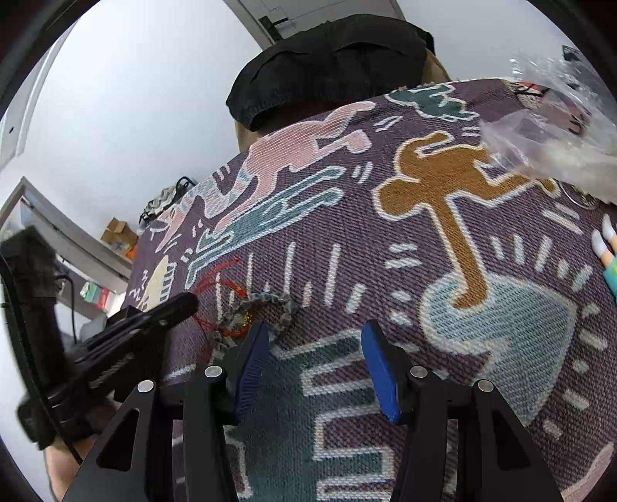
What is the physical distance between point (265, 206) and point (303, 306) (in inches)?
5.83

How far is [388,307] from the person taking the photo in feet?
0.485

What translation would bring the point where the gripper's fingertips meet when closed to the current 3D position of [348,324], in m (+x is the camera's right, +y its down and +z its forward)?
(0.023, 0.003, 0.026)

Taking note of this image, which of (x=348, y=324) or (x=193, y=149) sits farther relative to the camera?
(x=193, y=149)

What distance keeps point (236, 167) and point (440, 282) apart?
0.339 meters

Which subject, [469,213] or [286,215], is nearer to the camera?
[469,213]

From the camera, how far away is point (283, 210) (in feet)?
0.828

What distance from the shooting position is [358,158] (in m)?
0.240

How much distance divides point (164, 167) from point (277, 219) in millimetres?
1848

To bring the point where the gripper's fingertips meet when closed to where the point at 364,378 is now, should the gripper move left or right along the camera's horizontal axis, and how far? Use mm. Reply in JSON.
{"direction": "right", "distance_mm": 31}

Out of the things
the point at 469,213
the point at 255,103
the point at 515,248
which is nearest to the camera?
the point at 515,248

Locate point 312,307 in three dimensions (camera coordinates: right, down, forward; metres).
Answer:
(0.000, 0.031, 0.175)

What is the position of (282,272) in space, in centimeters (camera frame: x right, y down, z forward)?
(-2.6, 0.5, 20.7)

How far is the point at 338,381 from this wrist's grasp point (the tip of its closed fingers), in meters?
0.040

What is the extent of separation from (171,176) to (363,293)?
199.8 centimetres

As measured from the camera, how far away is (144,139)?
1266 mm

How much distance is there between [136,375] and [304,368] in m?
0.200

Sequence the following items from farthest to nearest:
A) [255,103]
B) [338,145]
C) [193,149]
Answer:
[193,149] > [255,103] > [338,145]

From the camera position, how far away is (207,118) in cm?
127.2

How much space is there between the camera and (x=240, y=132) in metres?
0.482

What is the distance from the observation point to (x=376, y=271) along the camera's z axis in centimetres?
16.5

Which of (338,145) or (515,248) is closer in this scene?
(515,248)

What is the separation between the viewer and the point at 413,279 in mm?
148

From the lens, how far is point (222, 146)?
147.2cm

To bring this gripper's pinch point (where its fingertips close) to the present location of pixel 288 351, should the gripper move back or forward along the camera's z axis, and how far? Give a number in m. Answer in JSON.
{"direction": "forward", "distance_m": 0.035}

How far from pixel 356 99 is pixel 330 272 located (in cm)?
39.4

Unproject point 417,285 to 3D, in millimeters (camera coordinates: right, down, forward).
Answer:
(69, 13, 145)
